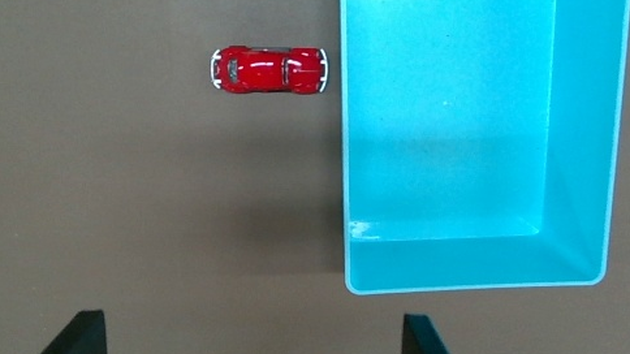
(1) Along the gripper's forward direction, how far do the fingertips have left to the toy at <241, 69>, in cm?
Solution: 32.9 cm
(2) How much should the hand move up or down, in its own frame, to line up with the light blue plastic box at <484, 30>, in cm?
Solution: up 13.5 cm
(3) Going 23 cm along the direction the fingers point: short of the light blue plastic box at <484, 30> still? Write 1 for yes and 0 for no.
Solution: 1
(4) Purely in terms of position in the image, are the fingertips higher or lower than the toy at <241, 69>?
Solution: lower
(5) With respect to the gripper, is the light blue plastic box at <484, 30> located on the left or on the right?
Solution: right
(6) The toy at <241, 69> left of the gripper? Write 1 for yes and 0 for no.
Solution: 1
